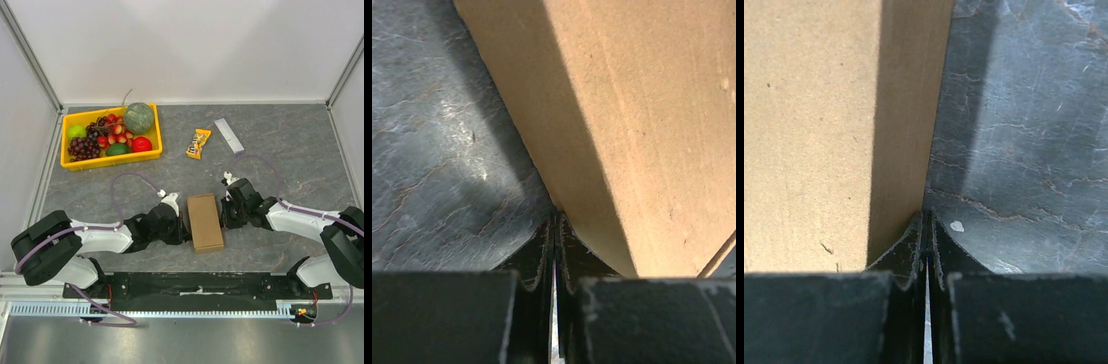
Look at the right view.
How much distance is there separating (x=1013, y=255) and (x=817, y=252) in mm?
89

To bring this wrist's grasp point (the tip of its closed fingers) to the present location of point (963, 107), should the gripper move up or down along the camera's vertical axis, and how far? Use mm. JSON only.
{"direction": "up", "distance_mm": 50}

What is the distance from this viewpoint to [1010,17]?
10.6 centimetres

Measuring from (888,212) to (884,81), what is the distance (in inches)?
1.88

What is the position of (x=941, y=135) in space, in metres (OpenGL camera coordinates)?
(0.007, 0.021, -0.133)

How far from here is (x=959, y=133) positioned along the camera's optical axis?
130mm

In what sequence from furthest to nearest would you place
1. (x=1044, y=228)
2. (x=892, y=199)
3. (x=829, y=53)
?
(x=1044, y=228), (x=892, y=199), (x=829, y=53)

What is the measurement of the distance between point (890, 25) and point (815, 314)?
71mm

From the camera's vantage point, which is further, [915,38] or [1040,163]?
[1040,163]

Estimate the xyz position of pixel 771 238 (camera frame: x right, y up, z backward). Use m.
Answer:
(-0.064, -0.023, -0.123)

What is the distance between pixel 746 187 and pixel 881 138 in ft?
0.214

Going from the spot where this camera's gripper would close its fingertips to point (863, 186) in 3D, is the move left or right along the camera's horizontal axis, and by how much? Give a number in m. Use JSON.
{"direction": "left", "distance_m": 0.020}

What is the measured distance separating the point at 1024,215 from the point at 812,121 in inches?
3.74

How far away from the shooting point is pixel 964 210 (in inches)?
5.64

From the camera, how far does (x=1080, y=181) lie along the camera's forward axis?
0.117 meters

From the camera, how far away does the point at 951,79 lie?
0.122 m

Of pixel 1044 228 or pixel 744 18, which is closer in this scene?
pixel 744 18

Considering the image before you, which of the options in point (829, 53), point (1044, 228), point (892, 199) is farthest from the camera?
point (1044, 228)

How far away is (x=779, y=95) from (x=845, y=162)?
0.099 feet

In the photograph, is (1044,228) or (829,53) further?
(1044,228)

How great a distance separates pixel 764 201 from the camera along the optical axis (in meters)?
0.115

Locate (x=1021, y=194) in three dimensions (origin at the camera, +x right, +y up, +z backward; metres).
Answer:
(0.042, -0.005, -0.129)

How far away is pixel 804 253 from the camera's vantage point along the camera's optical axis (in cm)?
11.8

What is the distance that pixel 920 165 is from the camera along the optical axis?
0.128 m

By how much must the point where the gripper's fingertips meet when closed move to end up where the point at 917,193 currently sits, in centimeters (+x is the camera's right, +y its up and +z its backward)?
(-0.4, 1.3, 1.6)

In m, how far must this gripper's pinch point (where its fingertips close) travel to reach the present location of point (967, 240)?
0.023

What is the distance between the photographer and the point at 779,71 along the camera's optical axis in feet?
0.297
